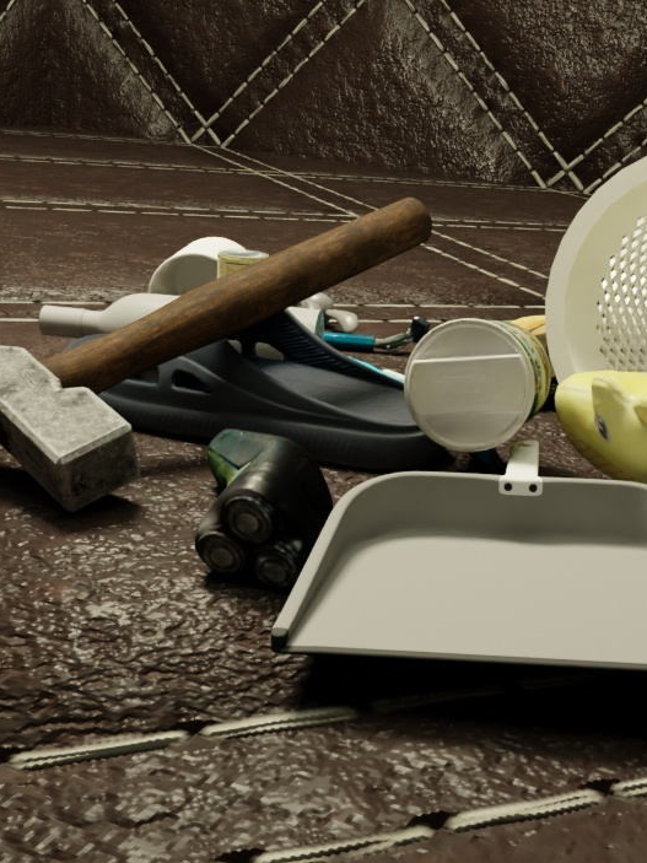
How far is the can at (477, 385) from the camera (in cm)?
62.1
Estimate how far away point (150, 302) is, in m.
0.776
